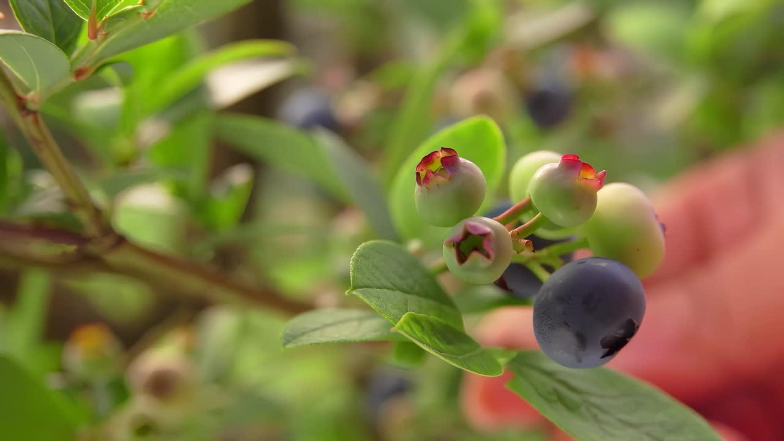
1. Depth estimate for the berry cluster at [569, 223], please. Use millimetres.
111 millimetres
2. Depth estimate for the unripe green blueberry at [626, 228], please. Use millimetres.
117 millimetres
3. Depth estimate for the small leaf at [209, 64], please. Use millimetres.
163 millimetres
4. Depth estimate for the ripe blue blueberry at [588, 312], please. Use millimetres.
113 millimetres
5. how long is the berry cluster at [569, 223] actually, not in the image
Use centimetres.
3.1 centimetres
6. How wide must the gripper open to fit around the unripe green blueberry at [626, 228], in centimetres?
1.2 centimetres
